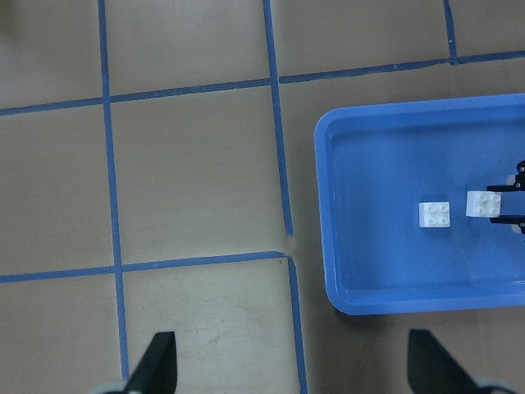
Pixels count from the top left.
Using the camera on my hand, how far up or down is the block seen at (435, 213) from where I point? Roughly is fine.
3 mm up.
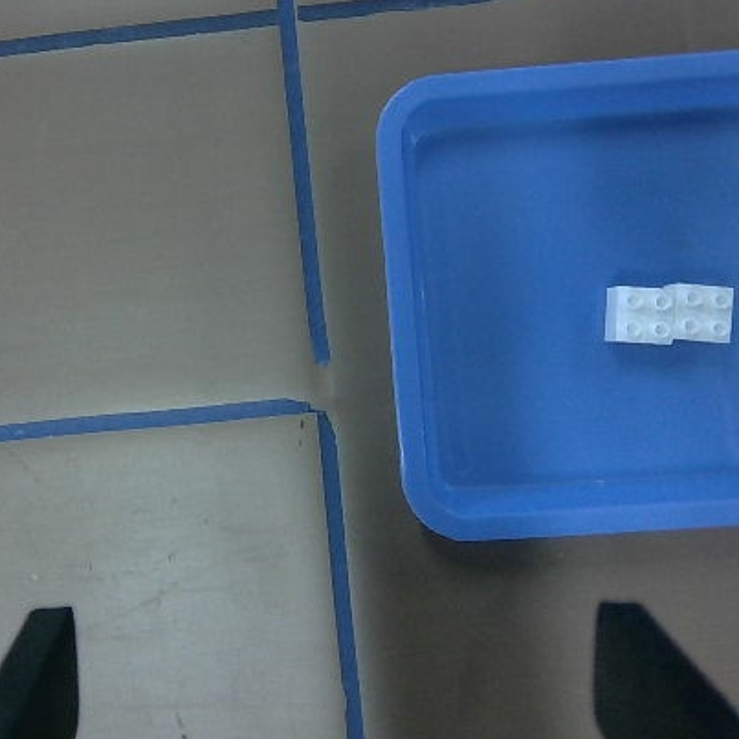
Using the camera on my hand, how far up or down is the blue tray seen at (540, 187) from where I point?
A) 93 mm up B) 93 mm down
A
